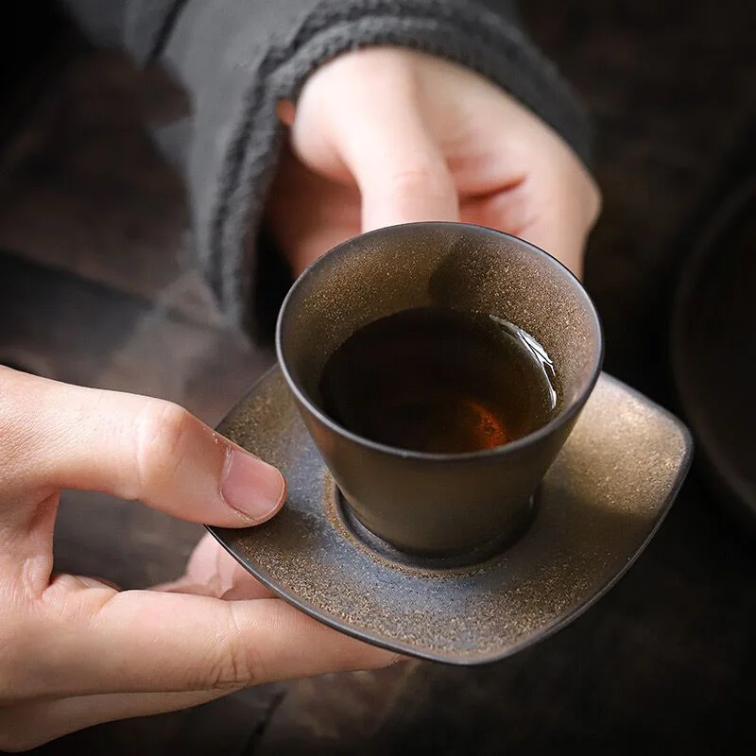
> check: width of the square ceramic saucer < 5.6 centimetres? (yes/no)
no
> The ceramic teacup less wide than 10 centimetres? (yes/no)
yes
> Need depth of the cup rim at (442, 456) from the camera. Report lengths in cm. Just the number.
23.6
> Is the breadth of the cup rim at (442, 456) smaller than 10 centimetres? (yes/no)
yes
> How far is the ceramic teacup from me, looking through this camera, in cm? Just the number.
28.6
